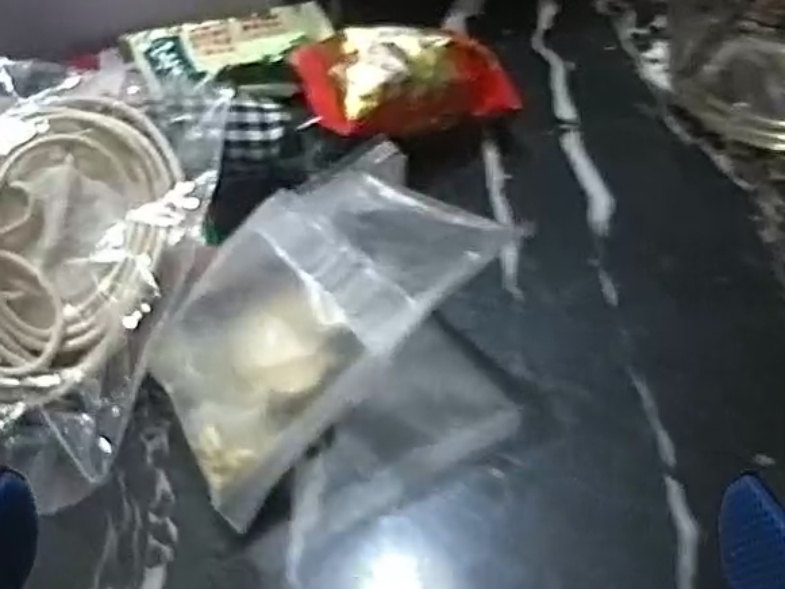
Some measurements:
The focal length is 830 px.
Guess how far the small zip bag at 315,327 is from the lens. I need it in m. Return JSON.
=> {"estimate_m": 0.185}
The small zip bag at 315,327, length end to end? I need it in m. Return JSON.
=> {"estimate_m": 0.077}
